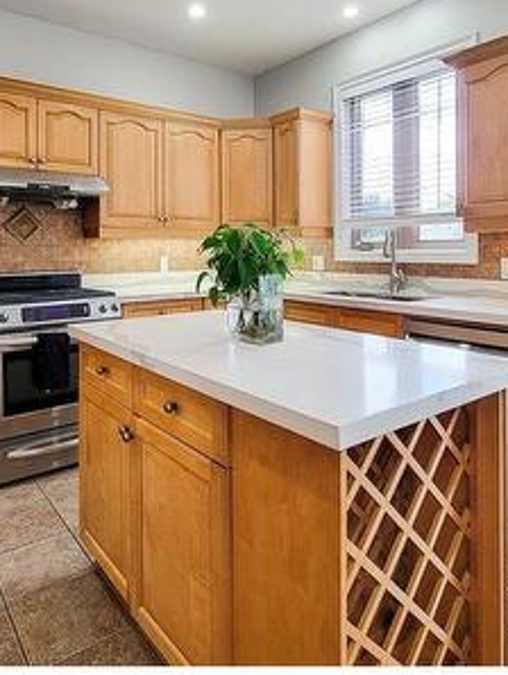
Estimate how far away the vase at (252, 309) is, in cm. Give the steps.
Edges: (262, 275), (261, 344)
Physical size ~ 21.7 cm
Size in pixels = sqrt((262 - 261)**2 + (344 - 275)**2) = 69 px
Focal length ~ 520 px
Depth = focal length * physical size / size in pixels = 520 * 21.7 / 69 = 163.5 cm
